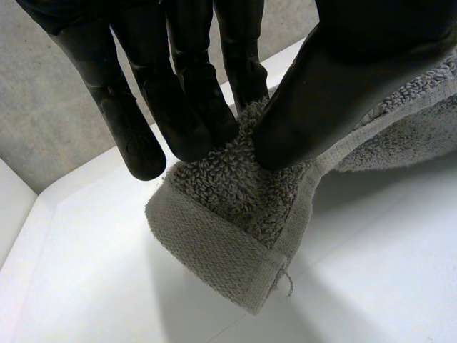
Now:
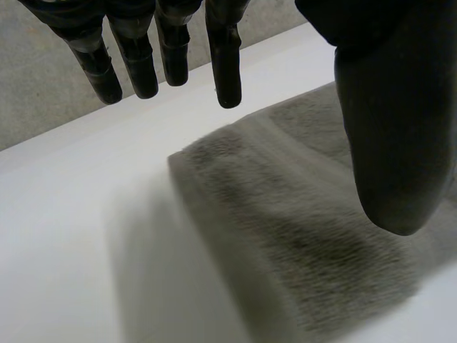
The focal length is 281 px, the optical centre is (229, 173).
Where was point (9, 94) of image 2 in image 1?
[79, 119]
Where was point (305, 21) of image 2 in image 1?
hidden
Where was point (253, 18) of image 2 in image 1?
[289, 20]
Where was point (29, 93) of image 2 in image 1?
[94, 116]
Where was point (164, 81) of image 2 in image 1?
hidden
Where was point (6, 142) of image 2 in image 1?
[78, 161]
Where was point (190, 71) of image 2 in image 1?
hidden
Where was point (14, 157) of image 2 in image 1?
[87, 174]
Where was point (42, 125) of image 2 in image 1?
[106, 143]
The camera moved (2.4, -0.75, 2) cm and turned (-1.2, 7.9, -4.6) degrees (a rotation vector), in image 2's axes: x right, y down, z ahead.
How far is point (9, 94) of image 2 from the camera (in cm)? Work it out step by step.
In image 1: (79, 119)
Lens distortion: small
Corrected for the turn = (79, 119) rotated by (1.2, -7.9, 4.6) degrees = (30, 93)
Disparity in x = 30 − 9 = 21 px
Pixels from centre = 30 − 229 = -199 px
Depth = (focal length × move right − pixels from centre × move ahead) ÷ disparity = (281 × 2.4 − (-199) × 2) ÷ 21 = (674.4 − (-398)) ÷ 21 = 1072.4 ÷ 21 = 51.1 cm
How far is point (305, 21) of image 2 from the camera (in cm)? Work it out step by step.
In image 1: hidden, so can't triangulate
Estimated depth ≈ 73.3 cm
